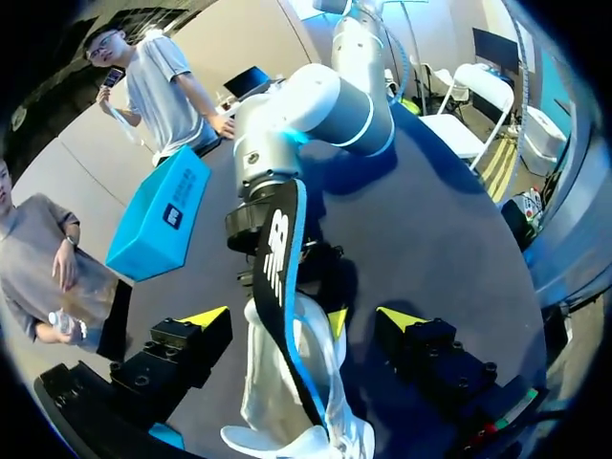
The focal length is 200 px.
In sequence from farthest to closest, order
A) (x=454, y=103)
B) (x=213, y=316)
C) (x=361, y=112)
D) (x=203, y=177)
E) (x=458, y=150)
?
(x=454, y=103)
(x=458, y=150)
(x=203, y=177)
(x=361, y=112)
(x=213, y=316)

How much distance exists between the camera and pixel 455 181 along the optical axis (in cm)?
26.9

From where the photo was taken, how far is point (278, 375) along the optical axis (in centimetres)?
18.6

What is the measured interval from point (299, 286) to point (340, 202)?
156 millimetres

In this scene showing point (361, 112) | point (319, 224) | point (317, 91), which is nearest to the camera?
point (317, 91)

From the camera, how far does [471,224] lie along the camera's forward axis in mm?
225

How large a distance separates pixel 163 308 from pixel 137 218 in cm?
39.3

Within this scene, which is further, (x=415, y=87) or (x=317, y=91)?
(x=415, y=87)

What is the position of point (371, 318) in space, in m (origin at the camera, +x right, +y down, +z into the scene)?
(0.084, 0.106, 0.227)

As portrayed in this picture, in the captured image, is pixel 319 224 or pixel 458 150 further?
pixel 458 150

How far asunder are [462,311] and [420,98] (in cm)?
208.5

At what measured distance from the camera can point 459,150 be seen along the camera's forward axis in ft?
2.216

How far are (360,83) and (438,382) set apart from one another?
0.342m

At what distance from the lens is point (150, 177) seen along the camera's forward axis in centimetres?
57.8

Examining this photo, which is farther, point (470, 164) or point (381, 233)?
point (470, 164)

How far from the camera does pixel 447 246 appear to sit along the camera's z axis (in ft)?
0.754

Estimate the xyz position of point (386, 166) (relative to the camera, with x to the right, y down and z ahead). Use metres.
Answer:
(0.155, -0.126, 0.342)

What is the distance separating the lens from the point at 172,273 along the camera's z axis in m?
0.427

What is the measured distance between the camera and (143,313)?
1.323 ft

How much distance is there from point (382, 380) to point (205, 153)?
3.159 feet

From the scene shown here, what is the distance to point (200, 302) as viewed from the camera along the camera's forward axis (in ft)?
1.133

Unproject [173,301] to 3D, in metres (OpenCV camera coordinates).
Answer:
(-0.301, 0.155, 0.377)

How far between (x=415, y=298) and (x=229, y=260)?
32.5cm
